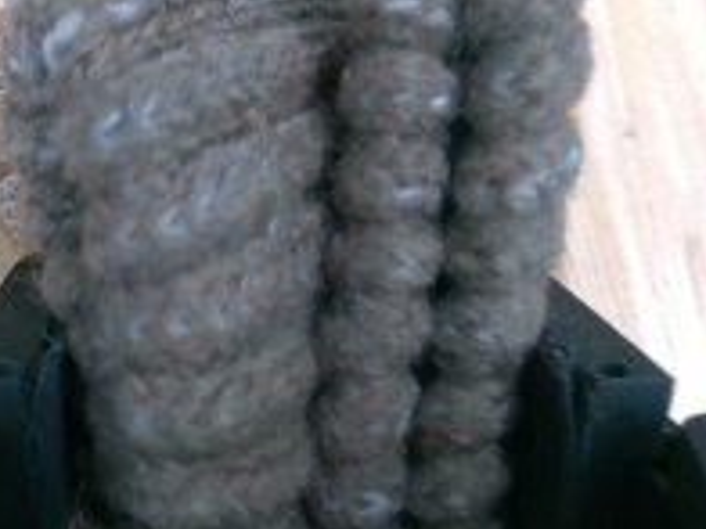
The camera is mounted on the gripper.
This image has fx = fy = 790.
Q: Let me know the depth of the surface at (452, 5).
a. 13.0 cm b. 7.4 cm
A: b. 7.4 cm
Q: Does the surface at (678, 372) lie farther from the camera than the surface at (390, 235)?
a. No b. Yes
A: b. Yes
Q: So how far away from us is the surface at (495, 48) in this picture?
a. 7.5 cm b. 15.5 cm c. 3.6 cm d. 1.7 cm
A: a. 7.5 cm
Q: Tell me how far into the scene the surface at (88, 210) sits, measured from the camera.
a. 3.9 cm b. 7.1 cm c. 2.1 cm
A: b. 7.1 cm
